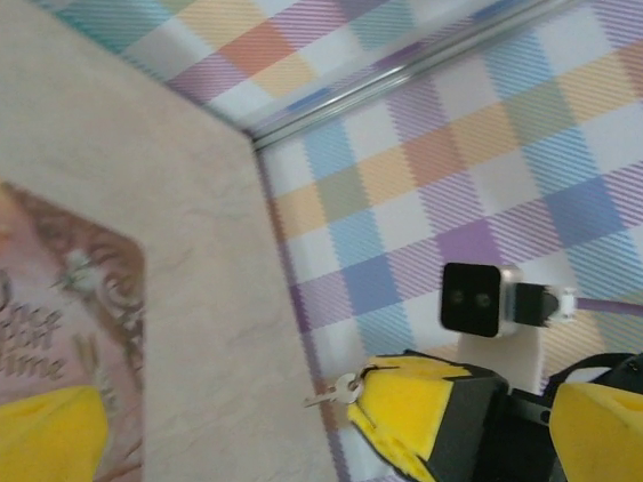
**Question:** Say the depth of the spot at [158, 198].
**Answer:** ~52.6 cm

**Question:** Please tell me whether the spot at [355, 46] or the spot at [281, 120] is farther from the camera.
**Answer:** the spot at [281, 120]

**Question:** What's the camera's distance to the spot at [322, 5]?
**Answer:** ~60.9 cm

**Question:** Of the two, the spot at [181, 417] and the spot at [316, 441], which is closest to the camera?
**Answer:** the spot at [181, 417]

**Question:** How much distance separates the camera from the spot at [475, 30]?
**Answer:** ~74.0 cm

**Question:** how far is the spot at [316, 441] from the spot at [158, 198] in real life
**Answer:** ~41.9 cm

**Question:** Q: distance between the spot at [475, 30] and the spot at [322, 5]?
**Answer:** ~28.9 cm

